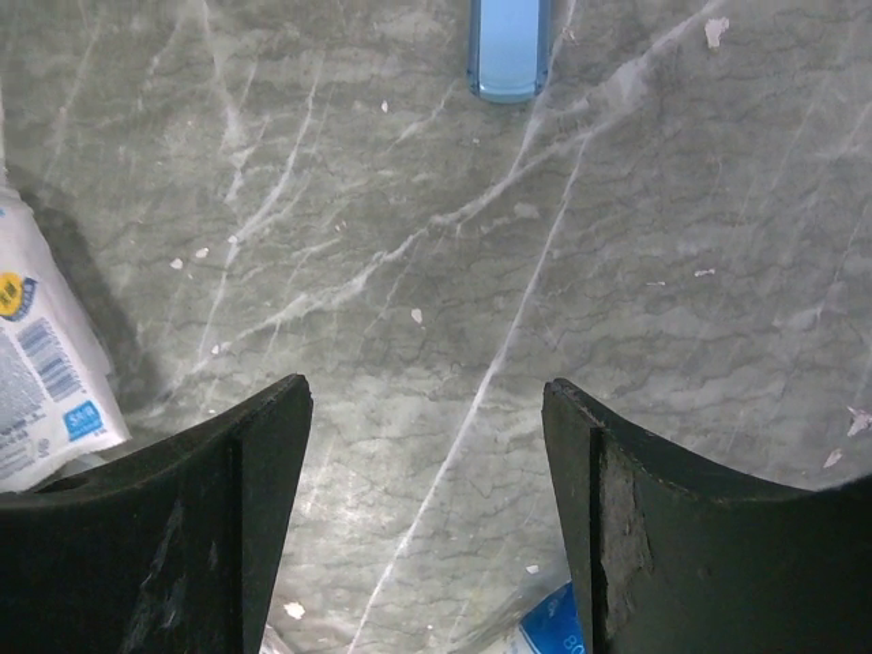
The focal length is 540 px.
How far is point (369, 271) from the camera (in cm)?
19.7
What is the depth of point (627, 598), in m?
0.081
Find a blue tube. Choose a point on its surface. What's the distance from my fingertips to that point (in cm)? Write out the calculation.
Where the fingertips would meet: pixel (435, 383), depth ≈ 14.9 cm
Blue tube: pixel (510, 30), depth ≈ 17.1 cm
Ahead = object depth - fingertip depth = 17.1 - 14.9 = 2.2 cm
Right of the fingertips ≈ 2.4 cm
Down from the fingertips ≈ -11.1 cm
Total distance = √(ahead² + right² + down²) = √(2.2² + 2.4² + (-11.1)²) = 11.6 cm
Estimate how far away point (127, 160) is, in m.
0.198
